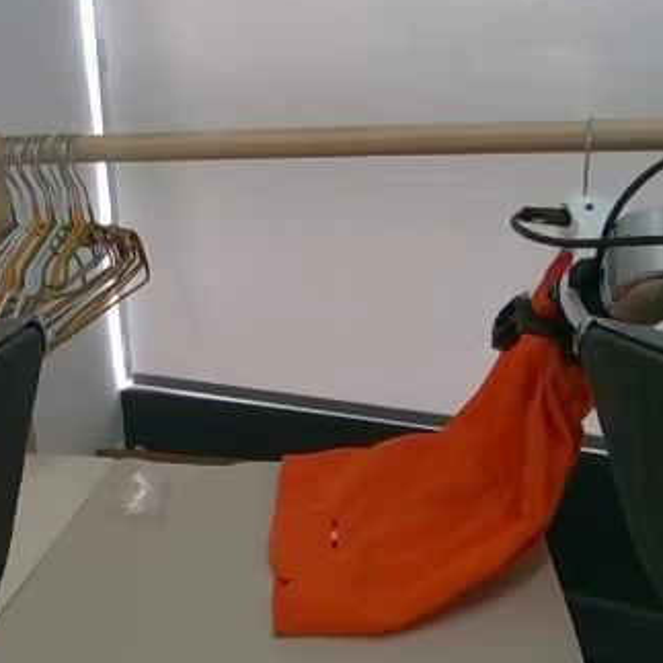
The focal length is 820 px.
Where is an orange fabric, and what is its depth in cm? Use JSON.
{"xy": [388, 528], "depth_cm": 61.6}
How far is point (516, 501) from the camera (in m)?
0.586
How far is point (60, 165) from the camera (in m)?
0.786
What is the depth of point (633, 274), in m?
0.479
